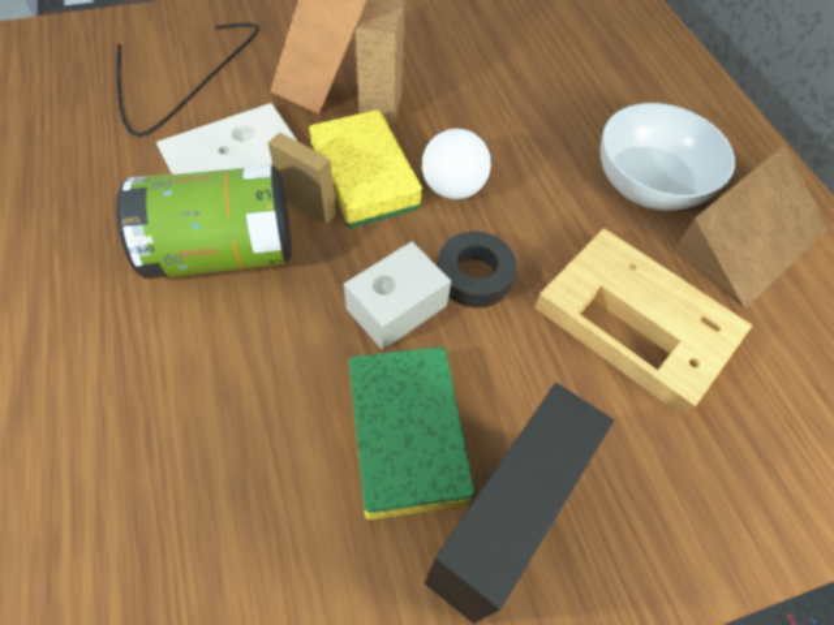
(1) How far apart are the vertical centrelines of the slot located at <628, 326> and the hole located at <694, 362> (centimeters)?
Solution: 5.1
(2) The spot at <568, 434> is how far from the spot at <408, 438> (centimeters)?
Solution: 11.0
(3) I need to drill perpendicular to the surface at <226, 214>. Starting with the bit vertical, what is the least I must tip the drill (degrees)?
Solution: 35
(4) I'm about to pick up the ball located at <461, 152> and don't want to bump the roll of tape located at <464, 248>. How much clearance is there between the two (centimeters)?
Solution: 3.6
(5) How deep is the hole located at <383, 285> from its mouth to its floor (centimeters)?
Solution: 0.6
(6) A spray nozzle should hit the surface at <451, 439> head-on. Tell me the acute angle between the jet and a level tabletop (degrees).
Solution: 90
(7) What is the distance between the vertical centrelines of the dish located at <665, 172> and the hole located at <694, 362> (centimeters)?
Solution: 19.7
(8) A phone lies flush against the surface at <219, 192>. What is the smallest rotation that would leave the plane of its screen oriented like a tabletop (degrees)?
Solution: 8
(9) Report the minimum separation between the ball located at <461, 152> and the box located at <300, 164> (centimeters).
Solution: 7.7
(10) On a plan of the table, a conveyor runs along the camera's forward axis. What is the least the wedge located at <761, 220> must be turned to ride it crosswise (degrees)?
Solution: 41
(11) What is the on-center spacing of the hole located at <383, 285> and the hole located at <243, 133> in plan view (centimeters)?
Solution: 21.8
